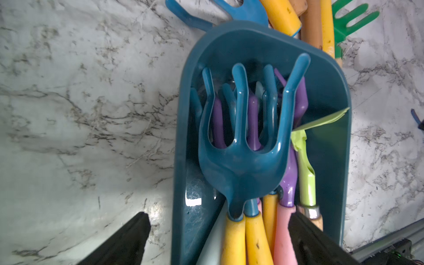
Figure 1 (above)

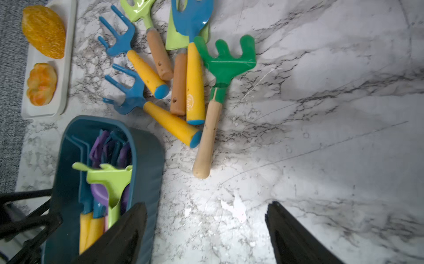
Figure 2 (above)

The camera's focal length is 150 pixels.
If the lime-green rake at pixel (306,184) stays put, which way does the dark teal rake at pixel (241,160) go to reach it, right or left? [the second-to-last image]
right

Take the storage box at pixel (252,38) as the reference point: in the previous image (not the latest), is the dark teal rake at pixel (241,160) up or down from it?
down

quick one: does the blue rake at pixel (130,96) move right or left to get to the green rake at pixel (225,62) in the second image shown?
right

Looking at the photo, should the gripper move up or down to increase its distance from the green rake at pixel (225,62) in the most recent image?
down

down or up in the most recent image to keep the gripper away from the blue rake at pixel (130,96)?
down

